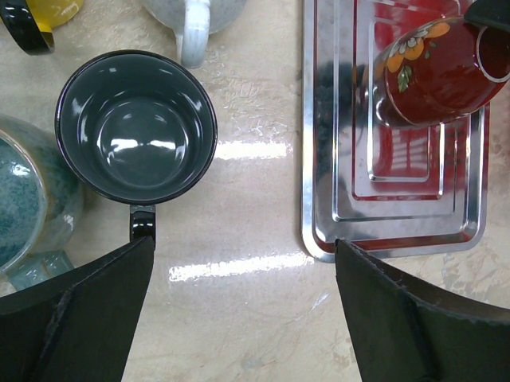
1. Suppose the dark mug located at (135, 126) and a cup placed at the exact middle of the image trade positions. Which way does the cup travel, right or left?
left
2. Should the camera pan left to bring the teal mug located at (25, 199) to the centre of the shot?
yes
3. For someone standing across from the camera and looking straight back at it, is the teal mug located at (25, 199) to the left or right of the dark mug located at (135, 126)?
right
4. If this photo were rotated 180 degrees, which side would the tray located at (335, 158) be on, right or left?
left
